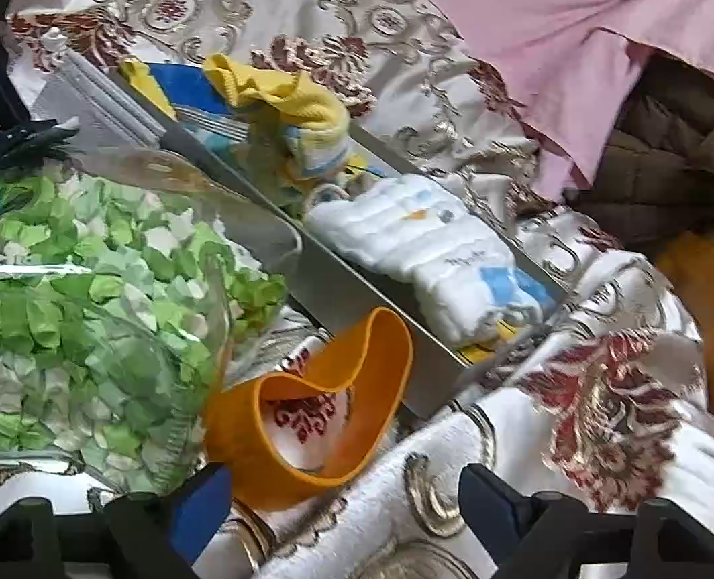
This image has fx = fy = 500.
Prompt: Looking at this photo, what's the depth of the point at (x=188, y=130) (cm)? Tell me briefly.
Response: About 28.0 cm from the camera.

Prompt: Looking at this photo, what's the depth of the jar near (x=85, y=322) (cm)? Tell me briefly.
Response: About 13.0 cm from the camera.

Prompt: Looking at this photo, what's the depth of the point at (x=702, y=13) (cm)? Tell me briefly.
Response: About 57.0 cm from the camera.

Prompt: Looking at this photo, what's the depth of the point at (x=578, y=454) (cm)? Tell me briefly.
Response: About 22.6 cm from the camera.

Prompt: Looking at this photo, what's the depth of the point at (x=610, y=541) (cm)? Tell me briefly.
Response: About 7.2 cm from the camera.

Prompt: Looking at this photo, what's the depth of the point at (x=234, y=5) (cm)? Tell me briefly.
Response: About 54.0 cm from the camera.

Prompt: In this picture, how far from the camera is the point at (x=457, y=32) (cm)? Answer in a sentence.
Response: That's 71.9 cm.

